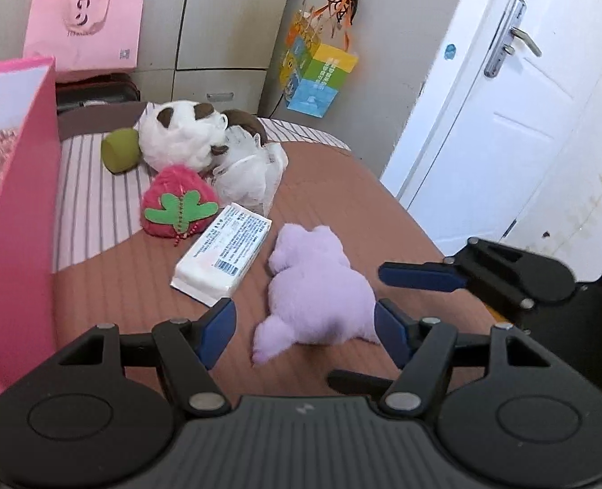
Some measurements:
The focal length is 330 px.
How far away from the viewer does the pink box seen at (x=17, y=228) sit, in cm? 12.2 centimeters
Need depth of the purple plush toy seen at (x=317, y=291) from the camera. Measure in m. 0.213 meters
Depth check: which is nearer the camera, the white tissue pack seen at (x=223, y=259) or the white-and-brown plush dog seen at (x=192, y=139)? the white tissue pack
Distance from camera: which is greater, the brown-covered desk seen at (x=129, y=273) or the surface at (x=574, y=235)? the surface at (x=574, y=235)
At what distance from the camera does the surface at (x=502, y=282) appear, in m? 0.175 meters
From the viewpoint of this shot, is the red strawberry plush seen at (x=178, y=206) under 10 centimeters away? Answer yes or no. no
